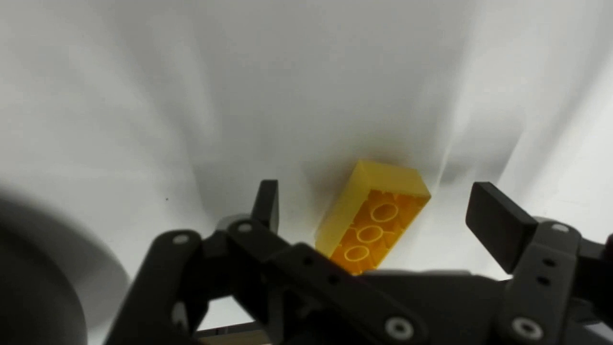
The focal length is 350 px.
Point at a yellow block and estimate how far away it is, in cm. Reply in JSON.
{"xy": [370, 220], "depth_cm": 16.7}
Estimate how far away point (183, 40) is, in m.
0.118
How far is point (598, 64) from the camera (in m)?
0.146
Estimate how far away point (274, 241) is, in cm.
10.6
